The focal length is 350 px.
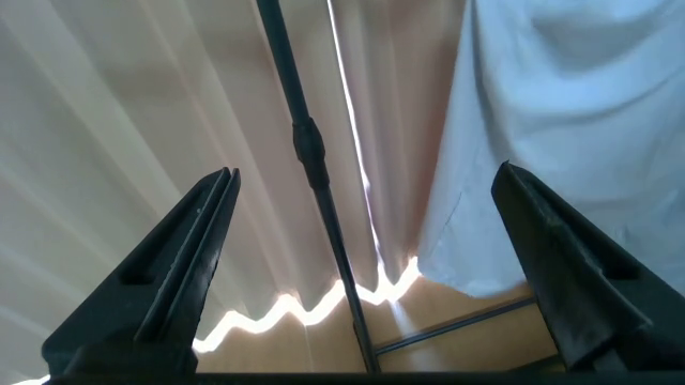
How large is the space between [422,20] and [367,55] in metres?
0.116

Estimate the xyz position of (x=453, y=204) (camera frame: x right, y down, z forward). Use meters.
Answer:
(0.208, 0.022, 0.633)

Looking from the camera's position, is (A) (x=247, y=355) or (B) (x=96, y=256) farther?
(A) (x=247, y=355)

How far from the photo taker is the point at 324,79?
63.0cm

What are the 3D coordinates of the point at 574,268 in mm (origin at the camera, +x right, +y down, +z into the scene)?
(76, 25, 111)

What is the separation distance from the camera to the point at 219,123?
0.645 metres

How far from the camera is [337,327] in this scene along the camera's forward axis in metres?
1.052

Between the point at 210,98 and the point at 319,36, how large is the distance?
8.53 inches

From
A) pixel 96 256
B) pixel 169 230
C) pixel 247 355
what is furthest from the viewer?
pixel 247 355

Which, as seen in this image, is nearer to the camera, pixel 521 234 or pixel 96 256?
pixel 521 234

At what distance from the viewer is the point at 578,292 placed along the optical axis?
0.108m

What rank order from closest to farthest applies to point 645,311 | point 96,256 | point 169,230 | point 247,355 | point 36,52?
point 645,311, point 169,230, point 36,52, point 96,256, point 247,355

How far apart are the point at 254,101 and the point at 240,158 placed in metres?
0.122

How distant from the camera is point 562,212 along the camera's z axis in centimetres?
13.0

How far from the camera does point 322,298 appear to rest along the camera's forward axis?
1093mm

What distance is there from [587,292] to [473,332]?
98.4cm

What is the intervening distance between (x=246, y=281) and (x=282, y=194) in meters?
0.339

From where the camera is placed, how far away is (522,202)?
14.3 centimetres

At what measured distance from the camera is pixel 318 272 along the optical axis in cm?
101.3

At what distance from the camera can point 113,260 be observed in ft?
2.626

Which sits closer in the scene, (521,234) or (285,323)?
(521,234)

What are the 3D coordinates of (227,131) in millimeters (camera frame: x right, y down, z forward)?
(-207, -115, 653)
